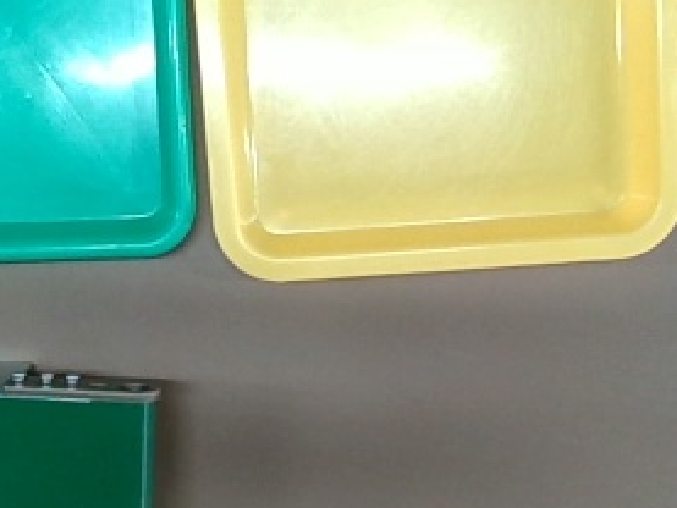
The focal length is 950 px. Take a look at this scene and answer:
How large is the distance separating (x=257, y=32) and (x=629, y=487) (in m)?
0.354

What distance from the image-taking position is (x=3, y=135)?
547 mm

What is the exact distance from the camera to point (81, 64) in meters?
0.544

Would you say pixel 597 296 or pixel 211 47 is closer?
pixel 211 47

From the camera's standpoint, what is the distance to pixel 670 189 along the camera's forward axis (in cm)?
53.9

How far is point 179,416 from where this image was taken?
22.39 inches

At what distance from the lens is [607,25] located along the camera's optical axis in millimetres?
553

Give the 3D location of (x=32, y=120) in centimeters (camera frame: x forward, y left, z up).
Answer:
(54.7, 17.9, 7.8)

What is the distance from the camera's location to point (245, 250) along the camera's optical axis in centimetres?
53.3

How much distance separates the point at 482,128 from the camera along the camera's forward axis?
55.7 cm

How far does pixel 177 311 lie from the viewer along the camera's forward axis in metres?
0.562

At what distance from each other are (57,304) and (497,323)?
26.3 centimetres

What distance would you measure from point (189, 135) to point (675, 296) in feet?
0.994

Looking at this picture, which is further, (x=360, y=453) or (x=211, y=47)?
(x=360, y=453)

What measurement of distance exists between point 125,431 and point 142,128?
0.575 ft

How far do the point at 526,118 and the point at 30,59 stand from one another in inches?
11.43

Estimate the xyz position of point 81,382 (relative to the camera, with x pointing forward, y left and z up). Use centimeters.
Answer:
(53.6, 14.8, -7.4)

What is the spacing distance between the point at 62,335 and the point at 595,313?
0.320m

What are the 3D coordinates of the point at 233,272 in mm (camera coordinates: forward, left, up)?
(561, 63, -11)

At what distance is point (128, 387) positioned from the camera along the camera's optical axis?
0.542 m

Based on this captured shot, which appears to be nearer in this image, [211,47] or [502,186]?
[211,47]
